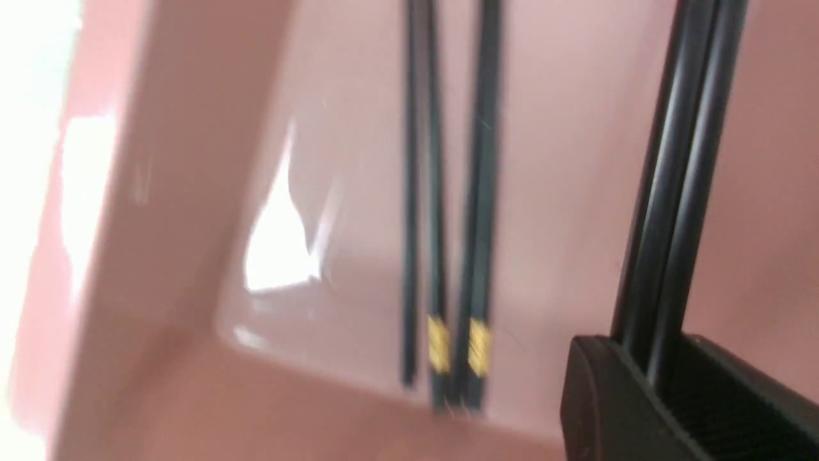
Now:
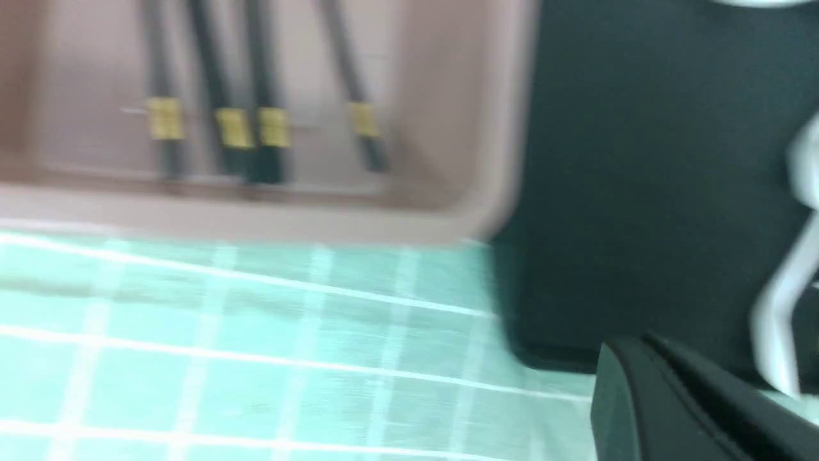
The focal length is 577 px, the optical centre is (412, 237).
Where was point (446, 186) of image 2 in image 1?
out of view
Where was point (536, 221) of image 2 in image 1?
out of view
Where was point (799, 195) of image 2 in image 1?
out of view
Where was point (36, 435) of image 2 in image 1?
out of view
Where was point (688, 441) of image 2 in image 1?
on the gripper
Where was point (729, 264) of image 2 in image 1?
out of view
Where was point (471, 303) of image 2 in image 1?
out of view
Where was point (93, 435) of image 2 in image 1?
out of view
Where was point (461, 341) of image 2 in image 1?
out of view
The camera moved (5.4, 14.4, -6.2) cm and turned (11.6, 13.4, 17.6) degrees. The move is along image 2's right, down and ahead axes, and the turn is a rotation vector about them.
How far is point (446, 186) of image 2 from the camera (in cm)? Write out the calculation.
Same point in image 1: out of view, so can't triangulate
Depth ~ 27.3 cm
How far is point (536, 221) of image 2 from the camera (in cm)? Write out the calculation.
Same point in image 1: out of view, so can't triangulate
Depth ~ 34.9 cm
